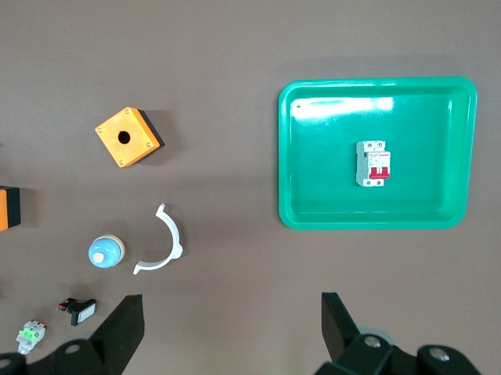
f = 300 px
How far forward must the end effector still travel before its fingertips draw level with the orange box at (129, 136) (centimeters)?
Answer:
37.1 centimeters
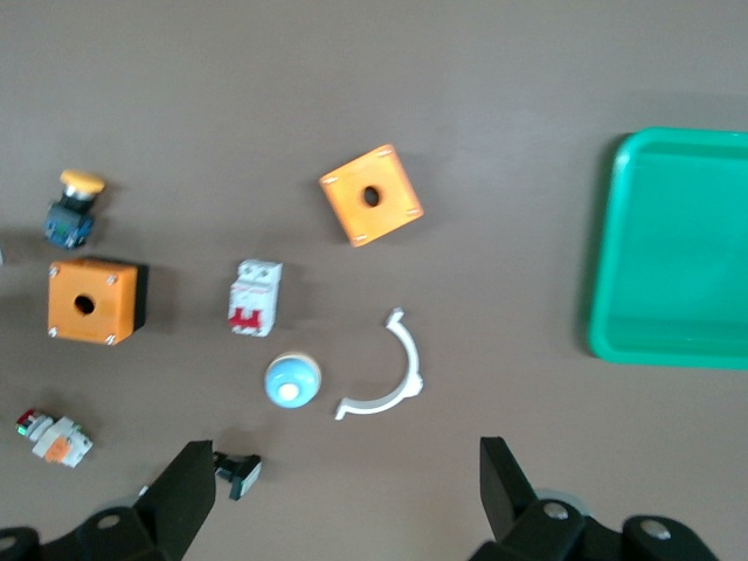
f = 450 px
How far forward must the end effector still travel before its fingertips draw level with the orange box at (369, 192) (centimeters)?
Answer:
30.6 centimeters
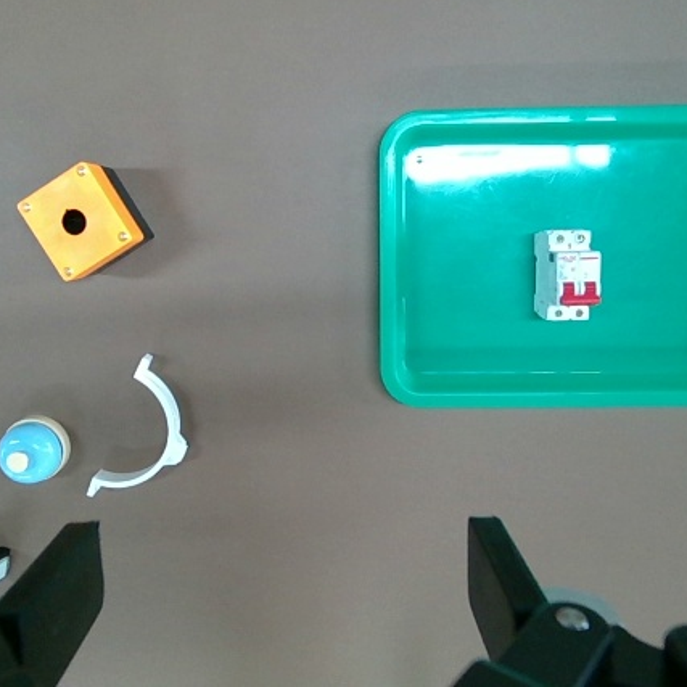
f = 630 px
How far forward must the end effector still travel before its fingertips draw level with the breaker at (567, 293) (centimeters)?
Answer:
34.5 centimeters
